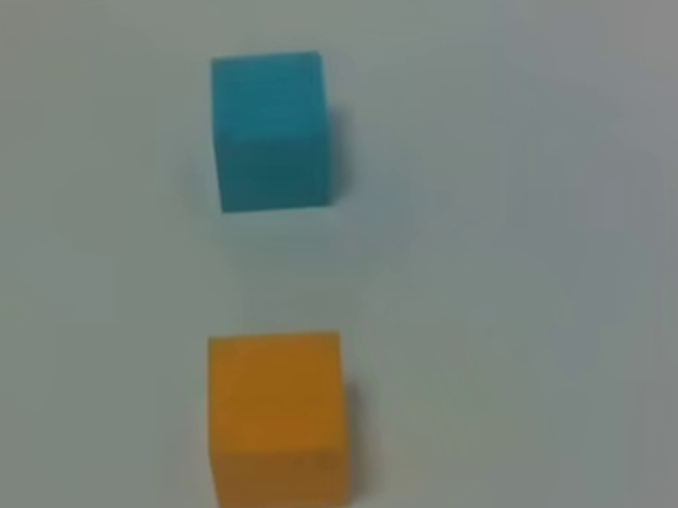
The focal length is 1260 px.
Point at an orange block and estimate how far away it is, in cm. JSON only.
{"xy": [275, 385], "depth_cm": 37.1}
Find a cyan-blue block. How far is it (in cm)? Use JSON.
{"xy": [270, 111], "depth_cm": 43.7}
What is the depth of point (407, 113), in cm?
48.7
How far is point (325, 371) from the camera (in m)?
0.37
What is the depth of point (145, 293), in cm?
44.0
